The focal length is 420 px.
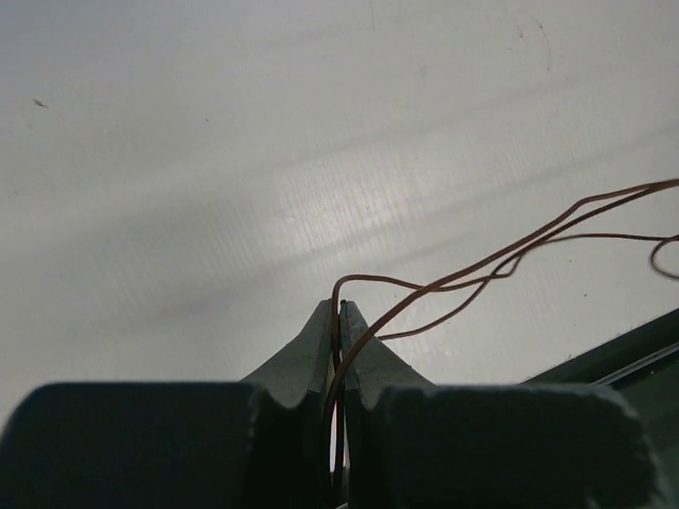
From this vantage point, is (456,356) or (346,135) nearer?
(346,135)

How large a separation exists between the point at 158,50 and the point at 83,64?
0.042 metres

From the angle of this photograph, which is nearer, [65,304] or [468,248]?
[65,304]

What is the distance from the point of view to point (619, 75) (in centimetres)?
29.0

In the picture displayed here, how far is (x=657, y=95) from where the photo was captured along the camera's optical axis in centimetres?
29.7

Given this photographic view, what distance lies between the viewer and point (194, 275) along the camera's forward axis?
0.251 meters

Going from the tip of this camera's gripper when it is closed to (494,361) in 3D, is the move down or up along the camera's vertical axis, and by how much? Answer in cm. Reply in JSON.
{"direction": "down", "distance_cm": 5.1}

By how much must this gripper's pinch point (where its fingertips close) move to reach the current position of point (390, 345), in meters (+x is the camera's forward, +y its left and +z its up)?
(0.129, -0.037, -0.036)

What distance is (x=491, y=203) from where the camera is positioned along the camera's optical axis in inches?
11.08

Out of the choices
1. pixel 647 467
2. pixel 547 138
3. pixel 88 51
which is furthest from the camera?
pixel 547 138

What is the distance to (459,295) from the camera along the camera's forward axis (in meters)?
0.284

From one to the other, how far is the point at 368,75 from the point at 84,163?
0.177 metres

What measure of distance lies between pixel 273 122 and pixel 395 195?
8.9 cm

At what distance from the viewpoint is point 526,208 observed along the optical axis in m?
0.287

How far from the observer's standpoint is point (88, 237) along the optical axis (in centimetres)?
23.9

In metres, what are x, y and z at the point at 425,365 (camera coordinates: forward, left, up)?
(0.284, -0.060, -0.068)

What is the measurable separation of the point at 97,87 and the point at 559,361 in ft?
1.162

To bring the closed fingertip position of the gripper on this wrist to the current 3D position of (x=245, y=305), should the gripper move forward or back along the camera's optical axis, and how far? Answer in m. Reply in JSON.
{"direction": "forward", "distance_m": 0.109}

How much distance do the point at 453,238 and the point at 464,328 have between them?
6.3 cm

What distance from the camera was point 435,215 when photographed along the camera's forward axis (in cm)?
27.5

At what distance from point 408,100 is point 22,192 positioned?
235mm

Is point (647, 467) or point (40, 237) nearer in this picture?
point (647, 467)

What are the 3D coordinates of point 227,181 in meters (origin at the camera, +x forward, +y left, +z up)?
(0.250, 0.067, 0.051)

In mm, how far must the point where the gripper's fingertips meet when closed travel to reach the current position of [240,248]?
124

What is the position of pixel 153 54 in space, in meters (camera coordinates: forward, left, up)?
(0.236, 0.107, 0.122)

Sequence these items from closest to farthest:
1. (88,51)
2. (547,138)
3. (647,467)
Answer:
(647,467) → (88,51) → (547,138)

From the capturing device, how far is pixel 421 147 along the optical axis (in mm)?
269
